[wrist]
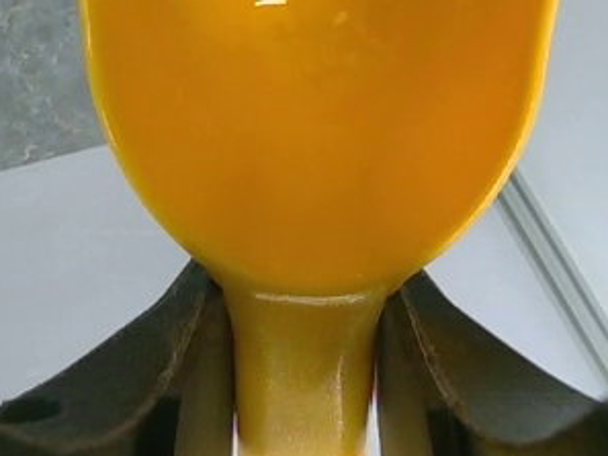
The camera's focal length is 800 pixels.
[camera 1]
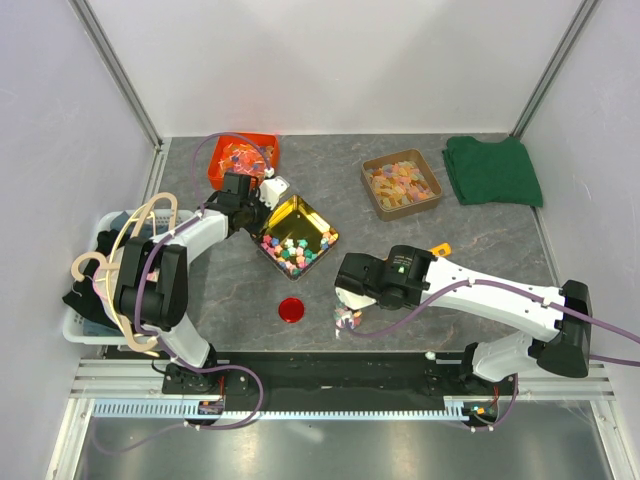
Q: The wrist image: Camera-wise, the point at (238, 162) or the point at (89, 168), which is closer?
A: The point at (238, 162).
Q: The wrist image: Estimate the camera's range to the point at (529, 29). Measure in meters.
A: 0.096 meters.
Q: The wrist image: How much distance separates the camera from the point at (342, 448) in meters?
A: 0.127 meters.
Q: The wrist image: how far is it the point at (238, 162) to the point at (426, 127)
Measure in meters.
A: 0.025 meters.
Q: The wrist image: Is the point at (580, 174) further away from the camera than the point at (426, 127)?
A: Yes.
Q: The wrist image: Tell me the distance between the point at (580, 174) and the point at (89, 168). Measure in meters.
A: 0.463 meters.
